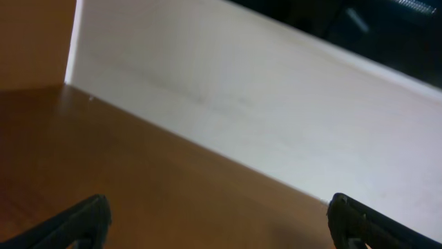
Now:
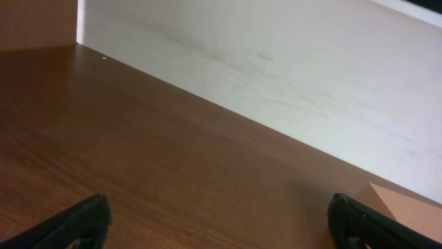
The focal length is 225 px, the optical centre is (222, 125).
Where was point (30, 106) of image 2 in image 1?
[12, 149]
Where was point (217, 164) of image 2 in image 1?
[198, 207]
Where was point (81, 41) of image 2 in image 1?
[69, 82]
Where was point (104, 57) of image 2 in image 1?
[92, 97]
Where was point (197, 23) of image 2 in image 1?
[183, 70]
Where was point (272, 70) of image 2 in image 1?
[252, 114]
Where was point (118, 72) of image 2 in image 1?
[104, 113]
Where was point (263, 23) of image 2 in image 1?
[243, 72]
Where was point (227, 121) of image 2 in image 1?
[209, 162]
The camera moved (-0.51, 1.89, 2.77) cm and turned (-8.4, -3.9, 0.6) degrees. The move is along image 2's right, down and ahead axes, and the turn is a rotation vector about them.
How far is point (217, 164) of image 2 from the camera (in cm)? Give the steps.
In image 1: (198, 207)
Lens distortion: small
Without the rotation = (198, 207) rotated by (8.4, 3.9, -0.6) degrees = (215, 171)
Disparity in y = 171 − 164 = 7 px, too small to triangulate
Depth by eye ≈ 40.8 cm
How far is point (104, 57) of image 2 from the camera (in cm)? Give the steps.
In image 1: (92, 97)
Lens distortion: small
Without the rotation = (92, 97) rotated by (8.4, 3.9, -0.6) degrees = (108, 66)
Disparity in y = 66 − 57 = 9 px, too small to triangulate
Depth by eye ≈ 65.0 cm
